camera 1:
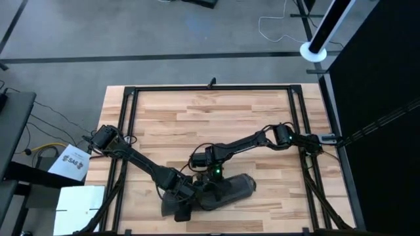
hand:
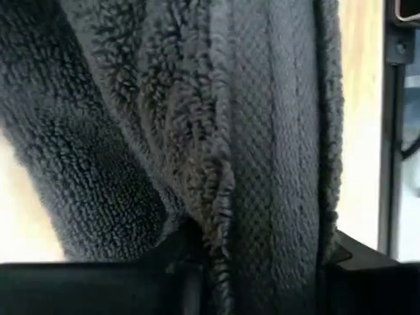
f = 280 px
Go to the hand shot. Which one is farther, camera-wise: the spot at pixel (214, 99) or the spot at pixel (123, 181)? My answer is the spot at pixel (123, 181).
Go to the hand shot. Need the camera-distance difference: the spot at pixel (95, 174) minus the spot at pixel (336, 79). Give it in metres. It's 0.039 m farther away.
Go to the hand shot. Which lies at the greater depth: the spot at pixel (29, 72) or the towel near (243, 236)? The farther one is the spot at pixel (29, 72).
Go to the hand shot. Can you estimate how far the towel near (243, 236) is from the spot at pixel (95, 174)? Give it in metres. Best guess: 0.069 m.
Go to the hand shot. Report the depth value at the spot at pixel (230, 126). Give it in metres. Looks like 0.073 m.
